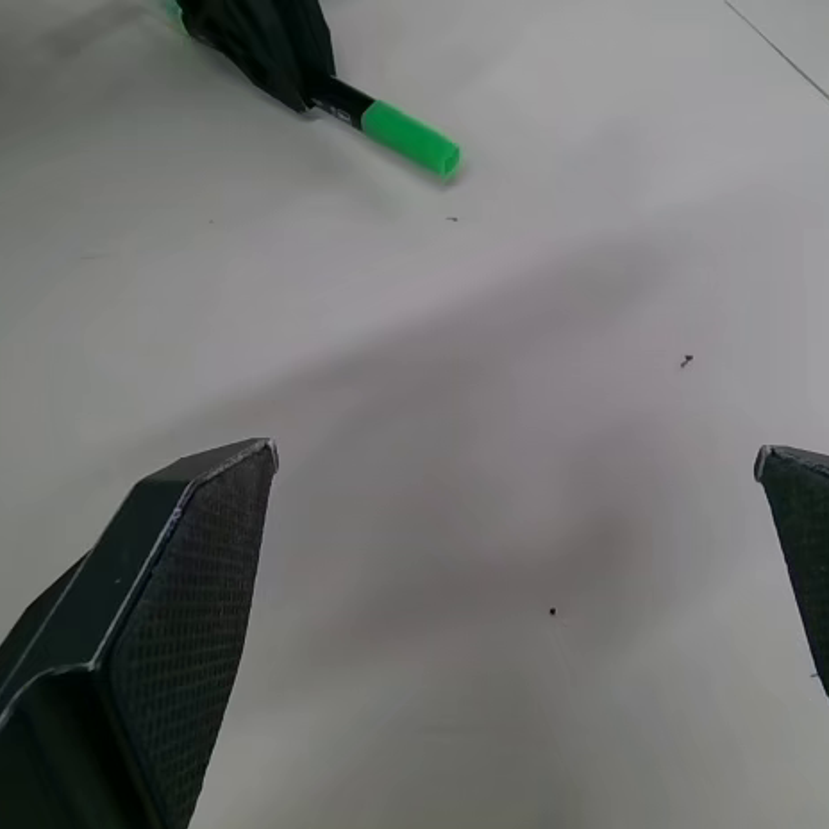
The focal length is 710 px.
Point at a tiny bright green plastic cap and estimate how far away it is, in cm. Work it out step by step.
Location: (390, 125)
Opposite edges: (365, 112), (458, 165)
Size in the image = √((458 − 365)² + (165 − 112)²) = 107 px
Real size ≈ 3.7 cm
Depth = focal length × real size / size in the image = 710 × 3.7 / 107 = 24.6 cm
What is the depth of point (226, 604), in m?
0.08
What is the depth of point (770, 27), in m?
0.29
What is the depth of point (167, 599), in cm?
6.6
